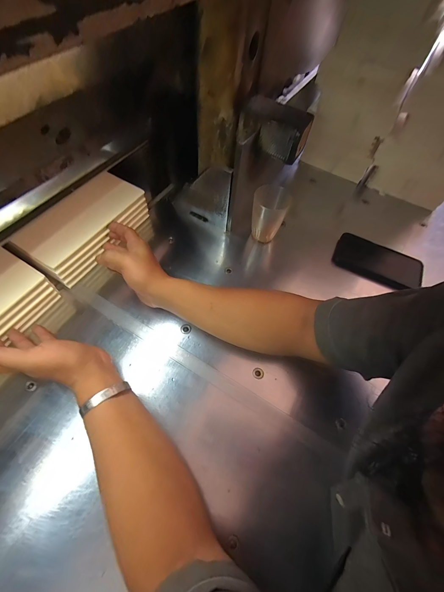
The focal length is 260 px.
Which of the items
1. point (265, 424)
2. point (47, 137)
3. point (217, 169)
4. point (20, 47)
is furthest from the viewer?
point (217, 169)

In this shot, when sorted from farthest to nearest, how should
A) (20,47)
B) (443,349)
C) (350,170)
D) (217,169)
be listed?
(350,170)
(217,169)
(443,349)
(20,47)

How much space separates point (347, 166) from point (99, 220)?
568 mm

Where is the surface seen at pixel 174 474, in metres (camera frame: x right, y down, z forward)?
(-0.053, 0.200, 0.291)

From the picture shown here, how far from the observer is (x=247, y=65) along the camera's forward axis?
0.38 metres

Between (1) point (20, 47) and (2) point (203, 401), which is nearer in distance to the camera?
(1) point (20, 47)

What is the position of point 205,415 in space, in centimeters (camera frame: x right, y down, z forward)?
(-2.4, 17.1, 37.2)

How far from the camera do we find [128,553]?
0.23 m

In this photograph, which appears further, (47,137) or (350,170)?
(350,170)

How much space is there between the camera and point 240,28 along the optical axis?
32.7cm

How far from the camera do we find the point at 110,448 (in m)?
0.28

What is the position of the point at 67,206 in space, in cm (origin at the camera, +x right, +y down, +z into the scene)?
(-29.2, -16.9, 48.9)

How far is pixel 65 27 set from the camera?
6.55 inches

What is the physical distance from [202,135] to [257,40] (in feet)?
0.48

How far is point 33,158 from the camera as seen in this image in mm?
293

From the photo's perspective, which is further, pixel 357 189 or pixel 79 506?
pixel 357 189

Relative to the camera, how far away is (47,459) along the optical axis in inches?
12.96

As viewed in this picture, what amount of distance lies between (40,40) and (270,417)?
1.417 ft

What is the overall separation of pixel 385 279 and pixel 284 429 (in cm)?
32.6

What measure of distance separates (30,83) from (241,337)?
0.35m

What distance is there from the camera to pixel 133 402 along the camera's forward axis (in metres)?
0.33

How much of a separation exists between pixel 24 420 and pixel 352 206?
77.0 centimetres

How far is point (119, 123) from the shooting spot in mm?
378
